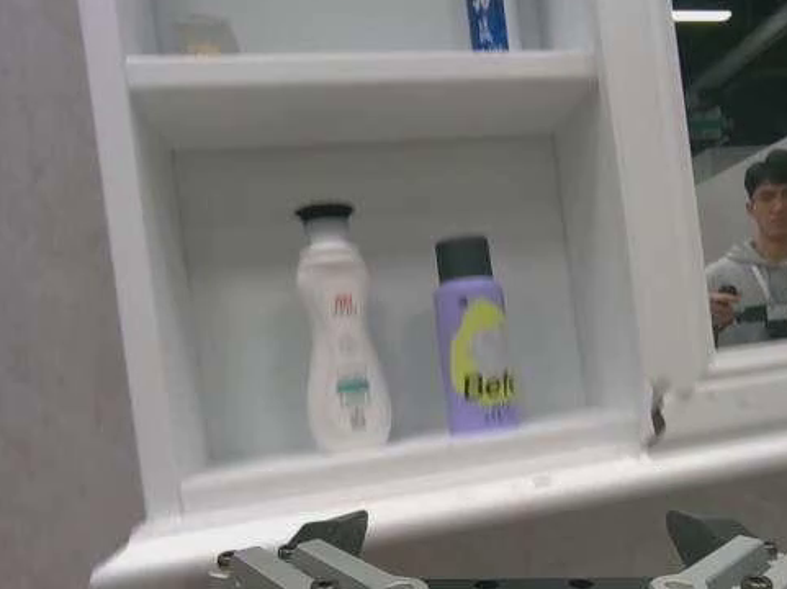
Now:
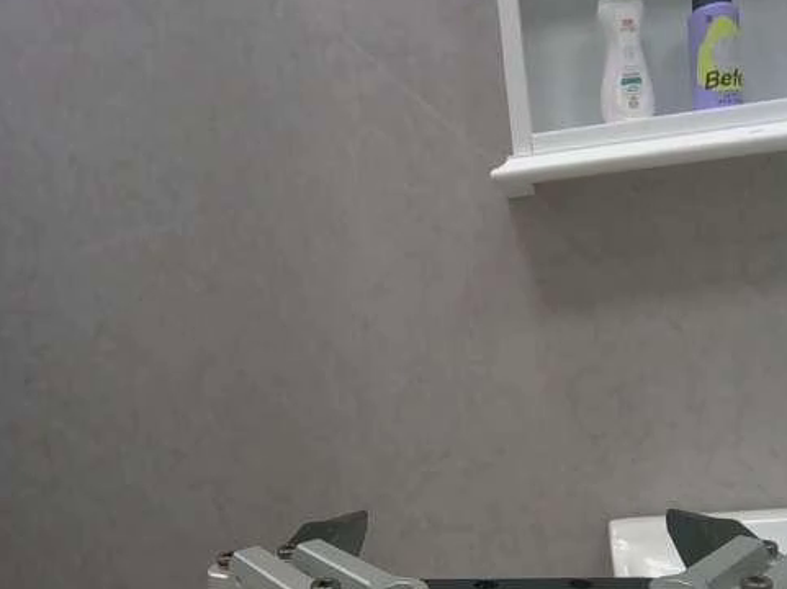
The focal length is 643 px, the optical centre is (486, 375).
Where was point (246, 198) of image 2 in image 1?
out of view
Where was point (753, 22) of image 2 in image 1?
[518, 287]
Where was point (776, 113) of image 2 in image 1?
[567, 449]
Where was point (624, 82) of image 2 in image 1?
[341, 389]
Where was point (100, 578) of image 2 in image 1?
out of view
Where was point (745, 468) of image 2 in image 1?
out of view
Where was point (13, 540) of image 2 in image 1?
out of view
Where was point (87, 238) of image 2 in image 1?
out of view
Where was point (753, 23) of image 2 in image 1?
[518, 289]
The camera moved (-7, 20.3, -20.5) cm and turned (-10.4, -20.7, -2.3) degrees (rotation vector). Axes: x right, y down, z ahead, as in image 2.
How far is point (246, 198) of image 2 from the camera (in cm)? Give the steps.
In image 1: out of view, so can't triangulate
Depth by eye ≈ 71.2 cm
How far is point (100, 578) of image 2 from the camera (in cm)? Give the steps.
In image 1: out of view, so can't triangulate
Depth by eye ≈ 81.6 cm
